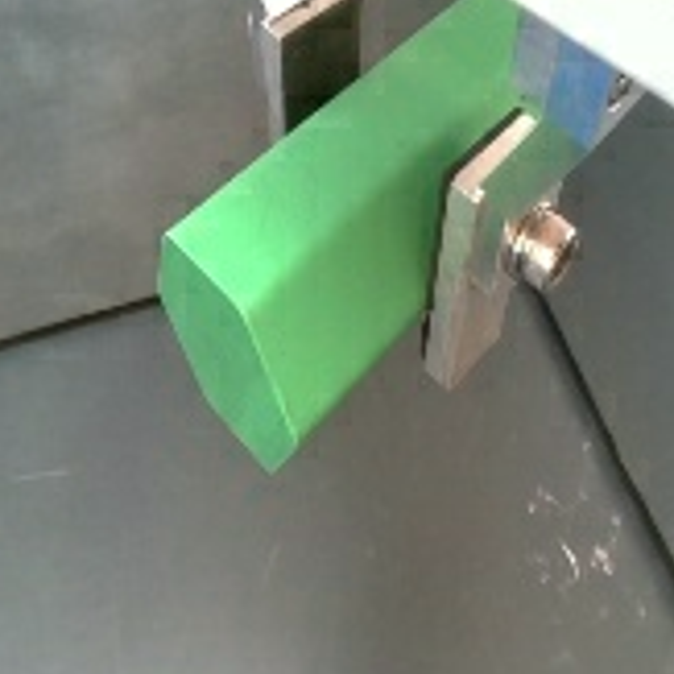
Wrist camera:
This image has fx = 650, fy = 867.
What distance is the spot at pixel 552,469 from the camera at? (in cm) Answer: About 32.2 cm
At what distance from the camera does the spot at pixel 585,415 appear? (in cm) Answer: About 33.7 cm
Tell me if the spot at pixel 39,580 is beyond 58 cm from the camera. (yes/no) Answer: No
